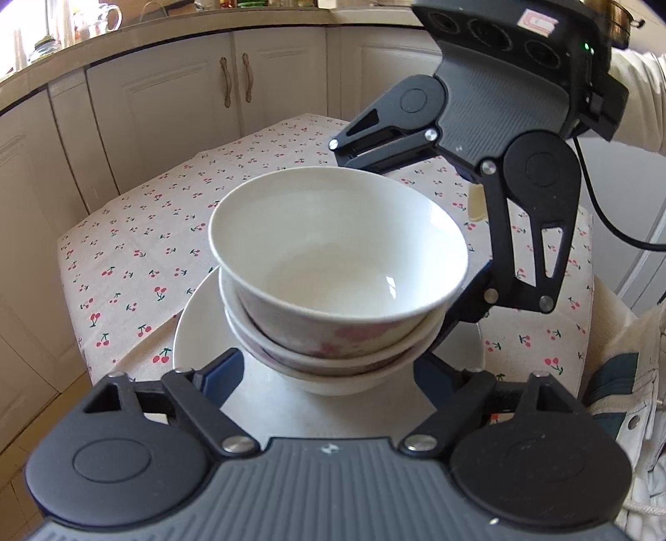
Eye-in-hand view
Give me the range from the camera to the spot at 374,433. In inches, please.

6.2 in

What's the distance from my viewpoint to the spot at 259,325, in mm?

109 mm

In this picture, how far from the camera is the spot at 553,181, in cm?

11.2 cm

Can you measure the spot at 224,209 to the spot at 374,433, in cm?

13.8 cm

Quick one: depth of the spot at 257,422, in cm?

16.2 cm

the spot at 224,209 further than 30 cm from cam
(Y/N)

N

